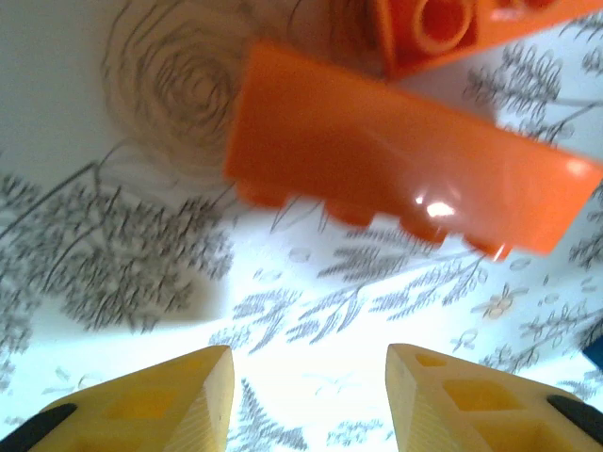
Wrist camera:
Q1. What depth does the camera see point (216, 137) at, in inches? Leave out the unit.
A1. 3.1

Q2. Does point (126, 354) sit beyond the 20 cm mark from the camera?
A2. no

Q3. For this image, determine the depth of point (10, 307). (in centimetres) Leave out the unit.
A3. 9.0

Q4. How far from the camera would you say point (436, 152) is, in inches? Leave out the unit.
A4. 2.4

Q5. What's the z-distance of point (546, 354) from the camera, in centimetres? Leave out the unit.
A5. 13.9

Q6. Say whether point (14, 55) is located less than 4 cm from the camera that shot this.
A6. no

